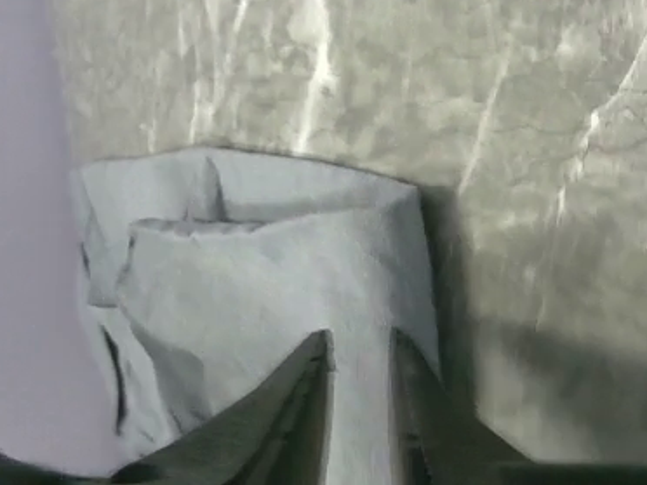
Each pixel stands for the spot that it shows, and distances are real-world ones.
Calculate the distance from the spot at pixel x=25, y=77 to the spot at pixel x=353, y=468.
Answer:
about 53.2cm
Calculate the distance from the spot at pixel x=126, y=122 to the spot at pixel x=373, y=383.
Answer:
about 29.3cm
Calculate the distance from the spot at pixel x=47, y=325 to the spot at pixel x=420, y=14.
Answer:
about 59.3cm
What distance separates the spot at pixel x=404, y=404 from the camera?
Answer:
about 10.4cm
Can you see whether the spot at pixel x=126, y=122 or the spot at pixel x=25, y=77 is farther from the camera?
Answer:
the spot at pixel x=25, y=77
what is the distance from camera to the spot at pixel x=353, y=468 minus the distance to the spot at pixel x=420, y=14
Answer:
about 3.1cm
